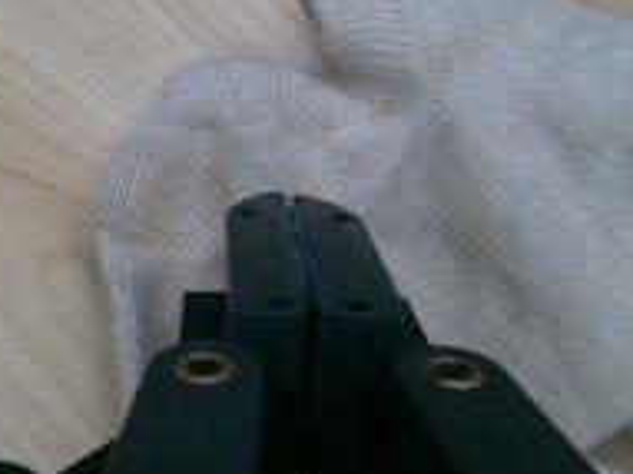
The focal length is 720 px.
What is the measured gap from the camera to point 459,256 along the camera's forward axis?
103 millimetres

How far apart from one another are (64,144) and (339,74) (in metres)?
0.05

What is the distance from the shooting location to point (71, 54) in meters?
0.13

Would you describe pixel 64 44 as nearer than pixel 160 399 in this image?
No

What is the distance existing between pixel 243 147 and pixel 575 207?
0.05m

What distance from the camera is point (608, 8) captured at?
0.499 feet

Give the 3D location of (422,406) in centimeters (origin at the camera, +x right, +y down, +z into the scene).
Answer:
(0.9, 1.6, 6.8)

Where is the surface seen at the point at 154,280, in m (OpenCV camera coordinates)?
(-0.022, 0.006, 0.095)

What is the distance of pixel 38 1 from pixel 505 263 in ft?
0.32

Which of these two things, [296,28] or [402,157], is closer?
[402,157]

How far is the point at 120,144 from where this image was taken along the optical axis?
0.11 m

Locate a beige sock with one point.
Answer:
(558, 167)

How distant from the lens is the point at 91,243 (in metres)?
0.11

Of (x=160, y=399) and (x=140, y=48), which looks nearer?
(x=160, y=399)

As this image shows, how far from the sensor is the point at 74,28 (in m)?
0.13

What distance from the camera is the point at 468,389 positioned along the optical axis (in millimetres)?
71

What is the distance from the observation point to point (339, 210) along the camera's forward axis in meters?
0.10

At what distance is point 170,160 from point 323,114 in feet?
0.09
